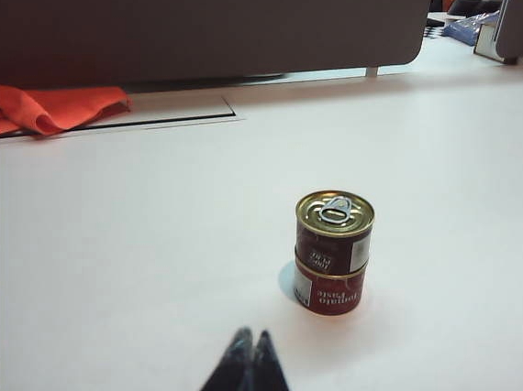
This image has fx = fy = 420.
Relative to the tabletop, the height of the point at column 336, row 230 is 7cm.
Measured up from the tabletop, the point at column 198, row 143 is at 0cm.
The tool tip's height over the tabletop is 15cm.
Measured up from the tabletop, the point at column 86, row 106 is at 2cm.
